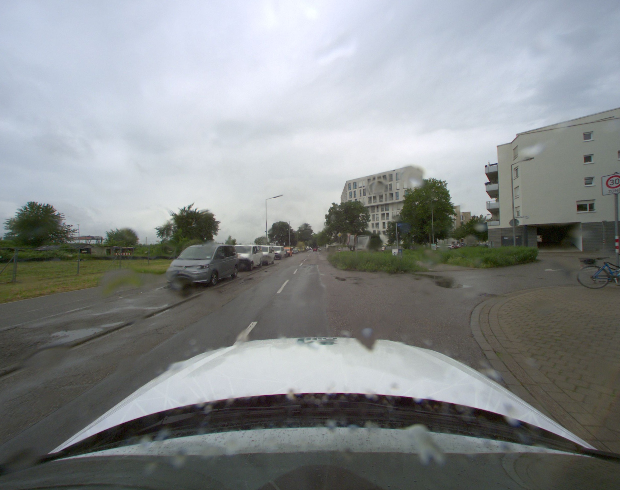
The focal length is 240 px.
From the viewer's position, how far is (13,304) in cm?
768

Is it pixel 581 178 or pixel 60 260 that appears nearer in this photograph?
pixel 581 178

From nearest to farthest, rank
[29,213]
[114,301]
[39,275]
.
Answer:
[114,301] → [39,275] → [29,213]

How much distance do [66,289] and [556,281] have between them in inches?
747

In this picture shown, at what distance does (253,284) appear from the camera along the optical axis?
10771 mm

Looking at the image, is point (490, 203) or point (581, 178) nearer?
point (581, 178)

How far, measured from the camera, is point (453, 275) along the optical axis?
11.6 metres

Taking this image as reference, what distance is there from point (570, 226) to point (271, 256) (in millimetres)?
46600

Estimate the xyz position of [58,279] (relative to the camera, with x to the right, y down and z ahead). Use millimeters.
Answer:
(-15265, 2032, 15002)

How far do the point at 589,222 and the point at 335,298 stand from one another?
40.4 m

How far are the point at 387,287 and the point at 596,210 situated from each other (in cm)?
3833

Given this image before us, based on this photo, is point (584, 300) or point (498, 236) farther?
point (498, 236)

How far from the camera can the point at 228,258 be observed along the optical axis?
42.6 feet

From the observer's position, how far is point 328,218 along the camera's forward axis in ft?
189

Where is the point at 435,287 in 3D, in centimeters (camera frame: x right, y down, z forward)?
(442, 148, 843)

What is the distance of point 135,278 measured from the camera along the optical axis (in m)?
13.4

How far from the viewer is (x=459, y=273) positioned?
12002 millimetres

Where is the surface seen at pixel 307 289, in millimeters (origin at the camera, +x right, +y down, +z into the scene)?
(-67, 1566, 8607)

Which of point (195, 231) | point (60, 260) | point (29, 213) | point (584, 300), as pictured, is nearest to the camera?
point (584, 300)

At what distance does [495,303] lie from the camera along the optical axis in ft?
20.0

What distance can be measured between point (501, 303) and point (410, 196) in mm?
52629

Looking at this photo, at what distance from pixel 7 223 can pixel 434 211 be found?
315 ft

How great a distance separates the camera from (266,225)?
33.0 metres
